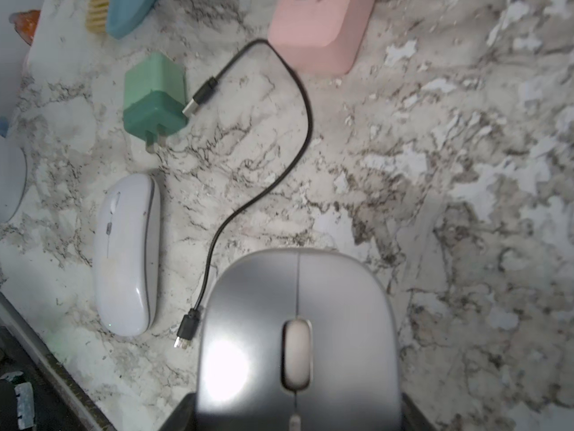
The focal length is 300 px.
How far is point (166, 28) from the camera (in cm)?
25.0
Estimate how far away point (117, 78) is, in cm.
27.7
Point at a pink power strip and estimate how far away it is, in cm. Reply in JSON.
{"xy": [321, 23], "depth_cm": 14.6}
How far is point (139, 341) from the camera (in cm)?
22.1
